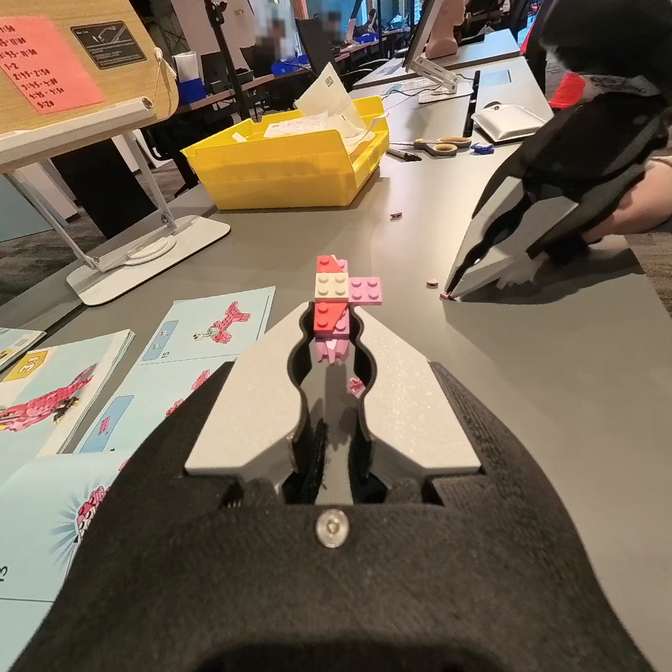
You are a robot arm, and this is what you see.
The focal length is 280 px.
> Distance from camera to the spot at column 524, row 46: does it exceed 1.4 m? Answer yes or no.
Yes.
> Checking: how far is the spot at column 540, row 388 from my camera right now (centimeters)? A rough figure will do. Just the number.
18
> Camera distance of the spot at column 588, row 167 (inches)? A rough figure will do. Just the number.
7
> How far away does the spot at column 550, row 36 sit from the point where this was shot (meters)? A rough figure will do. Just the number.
0.15
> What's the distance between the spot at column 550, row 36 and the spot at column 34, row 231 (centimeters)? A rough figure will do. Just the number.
472
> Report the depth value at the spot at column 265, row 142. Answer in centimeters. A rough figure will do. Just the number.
40
